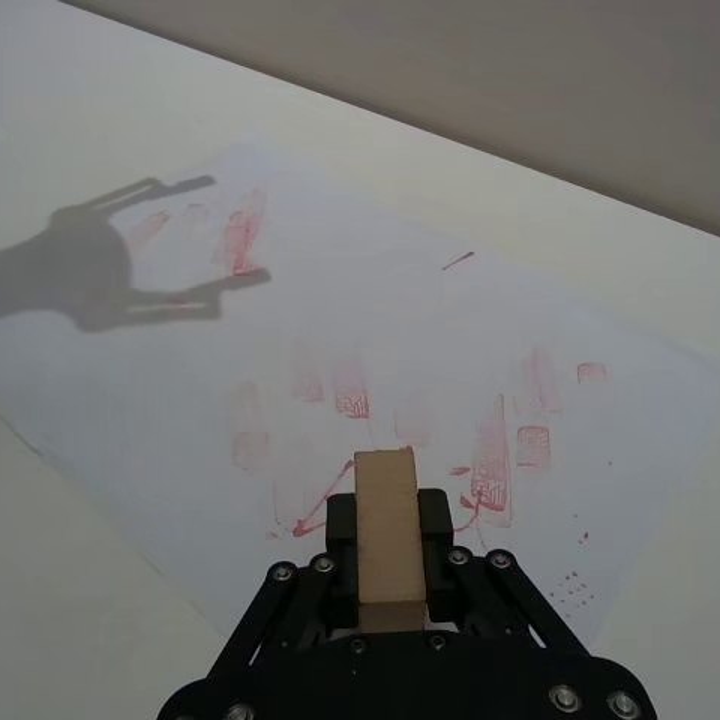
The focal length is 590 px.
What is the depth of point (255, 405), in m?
0.236
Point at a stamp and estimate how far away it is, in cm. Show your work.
Pixel: (387, 531)
Edges: (355, 541), (421, 538)
Size in pixels = √((421 - 355)² + (541 - 538)²) = 66 px
Real size ≈ 1.7 cm
Distance = focal length · real size / size in pixels = 590 · 1.7 / 66 = 15.2 cm
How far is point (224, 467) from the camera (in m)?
0.221
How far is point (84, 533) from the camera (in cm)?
20.6
